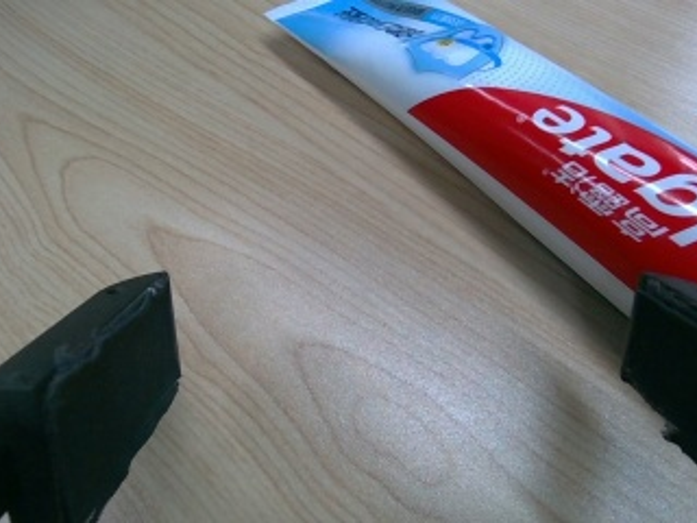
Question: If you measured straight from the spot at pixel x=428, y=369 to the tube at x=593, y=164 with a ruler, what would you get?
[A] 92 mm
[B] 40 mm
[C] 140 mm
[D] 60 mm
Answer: D

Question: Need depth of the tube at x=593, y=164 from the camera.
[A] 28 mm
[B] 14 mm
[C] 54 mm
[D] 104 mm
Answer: D

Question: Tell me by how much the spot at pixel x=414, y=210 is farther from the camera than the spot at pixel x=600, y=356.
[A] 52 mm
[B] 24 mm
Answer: B

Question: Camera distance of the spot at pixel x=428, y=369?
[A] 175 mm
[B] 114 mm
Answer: B

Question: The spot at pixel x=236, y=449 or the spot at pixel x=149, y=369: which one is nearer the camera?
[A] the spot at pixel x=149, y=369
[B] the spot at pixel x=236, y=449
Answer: A

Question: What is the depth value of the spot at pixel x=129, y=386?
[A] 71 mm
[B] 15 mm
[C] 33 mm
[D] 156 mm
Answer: A

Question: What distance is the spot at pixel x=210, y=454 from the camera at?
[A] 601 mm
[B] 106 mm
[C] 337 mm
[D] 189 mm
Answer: B

